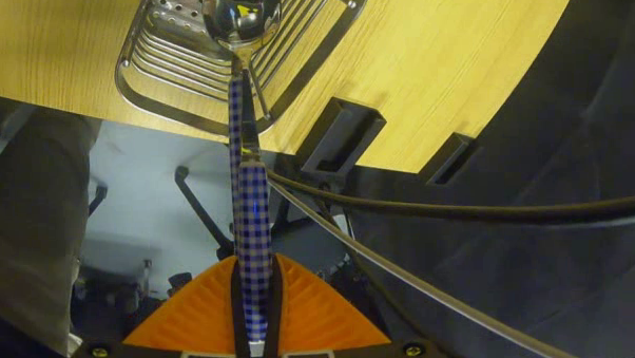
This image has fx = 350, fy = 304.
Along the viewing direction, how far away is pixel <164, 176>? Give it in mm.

Around 1312 mm

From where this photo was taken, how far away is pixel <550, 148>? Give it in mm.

Around 611 mm

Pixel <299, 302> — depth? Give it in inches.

Around 4.3 in

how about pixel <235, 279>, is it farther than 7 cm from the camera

Yes

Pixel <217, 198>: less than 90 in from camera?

Yes

